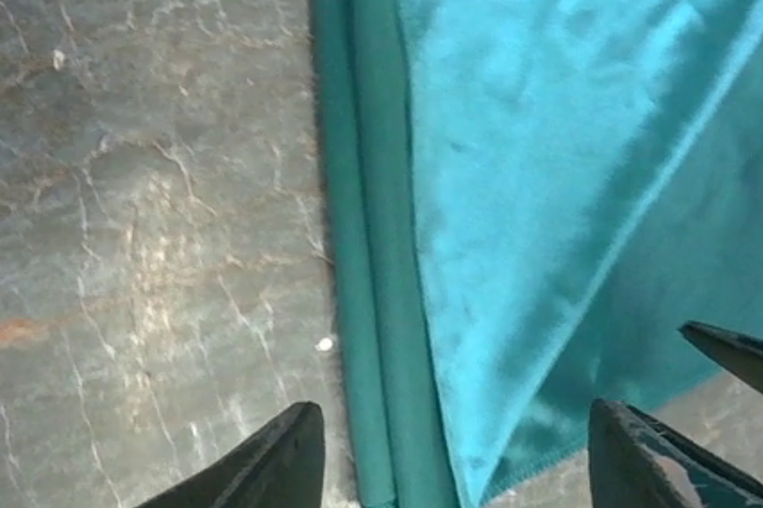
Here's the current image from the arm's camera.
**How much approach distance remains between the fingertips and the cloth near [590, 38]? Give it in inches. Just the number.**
5.7

